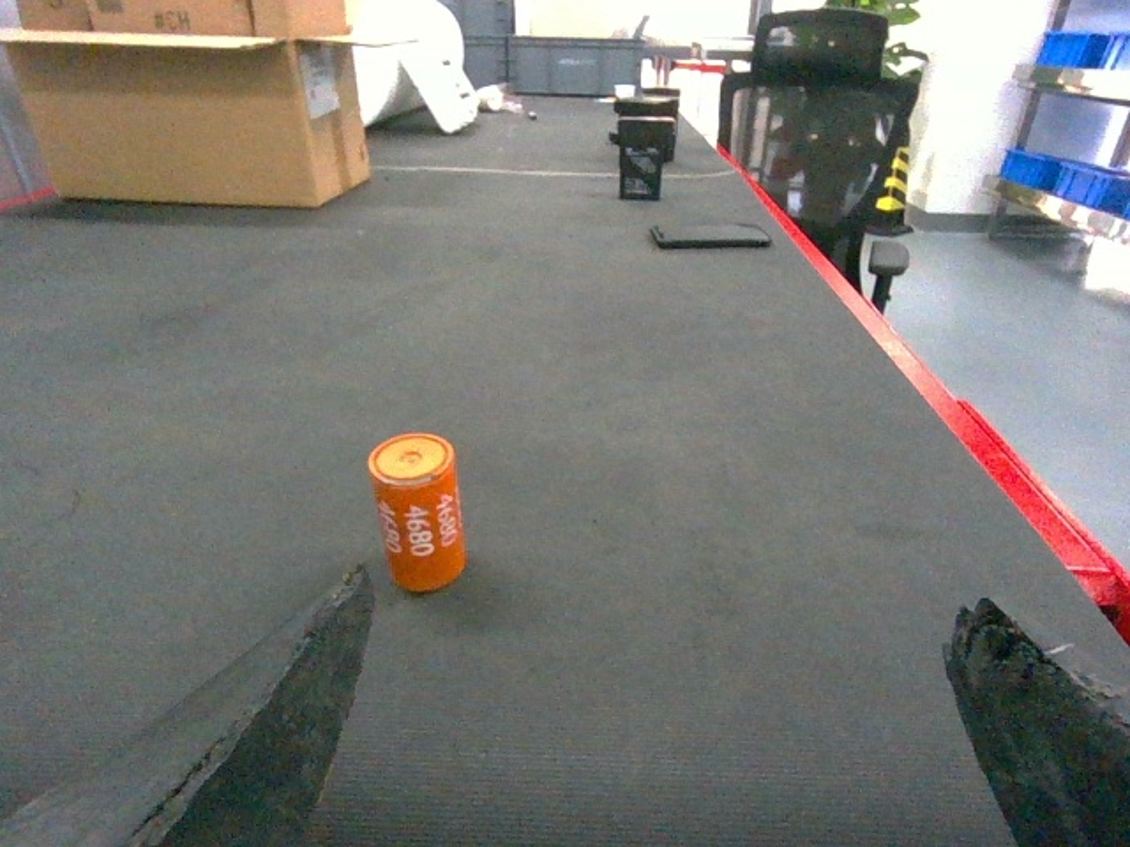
Operator: how long the orange cylindrical cap seen at [410, 466] is? (Unit: inches)
Robot: 3.5
Operator: What's the actual width across the orange cylindrical cap seen at [410, 466]? (Unit: inches)
Robot: 1.7
